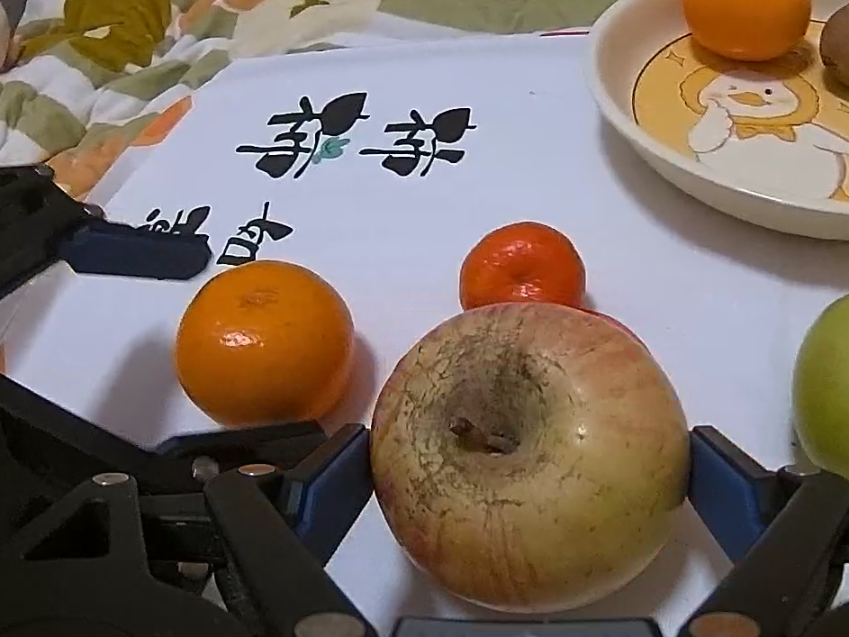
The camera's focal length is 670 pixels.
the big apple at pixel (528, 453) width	63 millimeters
